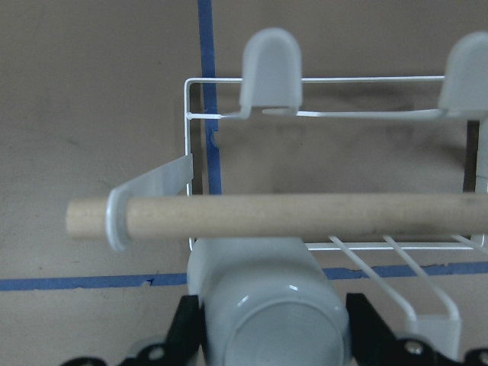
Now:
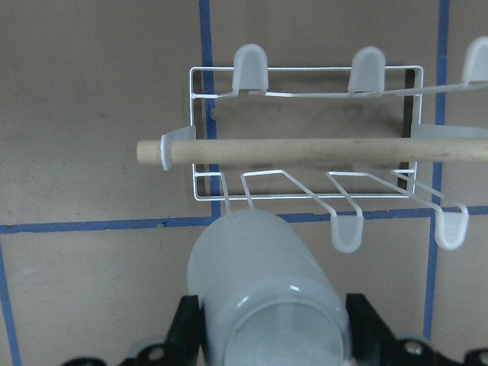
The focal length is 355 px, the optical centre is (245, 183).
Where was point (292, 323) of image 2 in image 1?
moved
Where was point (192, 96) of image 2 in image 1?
[188, 116]
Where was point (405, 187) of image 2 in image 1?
[469, 237]
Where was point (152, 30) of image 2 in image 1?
[137, 31]
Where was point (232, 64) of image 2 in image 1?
[241, 71]
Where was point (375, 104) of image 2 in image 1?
[429, 126]
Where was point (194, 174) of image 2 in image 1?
hidden
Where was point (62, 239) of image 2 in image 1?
[20, 299]
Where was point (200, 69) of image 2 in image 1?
[199, 81]
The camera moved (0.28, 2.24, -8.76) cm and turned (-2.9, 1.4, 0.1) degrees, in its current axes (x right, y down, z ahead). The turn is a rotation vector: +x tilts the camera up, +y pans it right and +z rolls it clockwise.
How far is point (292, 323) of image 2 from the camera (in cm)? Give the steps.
Same point in image 1: it moved, so can't triangulate
Depth ≈ 12.8 cm
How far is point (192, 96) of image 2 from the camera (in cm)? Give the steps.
Same point in image 1: (188, 116)
Lens distortion: small
Without the rotation = (188, 116) rotated by (2.9, -1.4, -0.1) degrees = (178, 97)
Parallax in x = 178 − 192 = -14 px
Pixels from centre = 178 − 245 = -67 px
Depth = (focal length × move right − pixels from centre × move ahead) / parallax = (355 × 0.28 − (-67) × (-8.76)) / (-14) = (99.4 − 586.92) / (-14) = -487.52 / (-14) = 34.8 cm
